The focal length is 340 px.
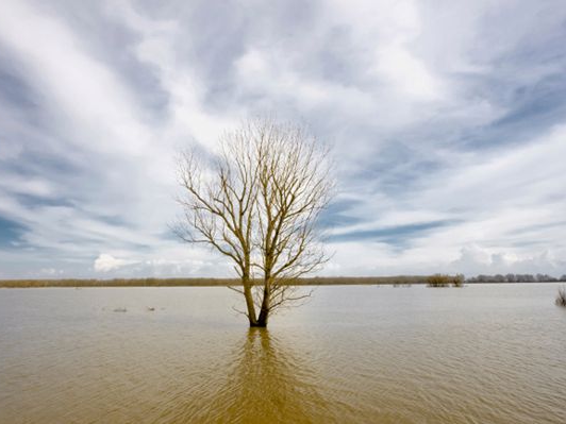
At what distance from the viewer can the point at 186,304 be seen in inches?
1360

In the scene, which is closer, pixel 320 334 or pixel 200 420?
pixel 200 420

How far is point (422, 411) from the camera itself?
6.82 metres

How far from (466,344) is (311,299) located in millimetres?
31195

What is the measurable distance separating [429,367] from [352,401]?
4241mm

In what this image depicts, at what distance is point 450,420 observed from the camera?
6.46 metres

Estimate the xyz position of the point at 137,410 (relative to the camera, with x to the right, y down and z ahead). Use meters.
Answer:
(-2.95, 4.05, 6.72)

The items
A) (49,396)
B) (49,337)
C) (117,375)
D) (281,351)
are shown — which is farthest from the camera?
(49,337)

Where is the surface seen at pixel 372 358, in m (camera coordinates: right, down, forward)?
(3.01, 4.97, 11.41)

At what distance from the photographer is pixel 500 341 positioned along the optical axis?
14.4 meters

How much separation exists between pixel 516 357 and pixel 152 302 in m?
35.0

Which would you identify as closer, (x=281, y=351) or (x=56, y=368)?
(x=56, y=368)

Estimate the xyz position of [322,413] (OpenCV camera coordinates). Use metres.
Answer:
(0.78, 4.00, 6.64)

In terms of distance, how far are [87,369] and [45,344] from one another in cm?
559

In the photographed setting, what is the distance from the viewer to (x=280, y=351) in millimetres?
12693

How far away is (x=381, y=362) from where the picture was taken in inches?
428

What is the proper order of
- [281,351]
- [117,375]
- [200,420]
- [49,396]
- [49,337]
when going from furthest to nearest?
[49,337] → [281,351] → [117,375] → [49,396] → [200,420]

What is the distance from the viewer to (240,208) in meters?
17.6

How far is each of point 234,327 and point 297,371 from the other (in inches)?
361

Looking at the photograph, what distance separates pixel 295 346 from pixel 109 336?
9200 mm

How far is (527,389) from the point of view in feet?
27.6

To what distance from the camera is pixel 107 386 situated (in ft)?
27.5

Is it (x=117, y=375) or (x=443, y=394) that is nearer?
(x=443, y=394)
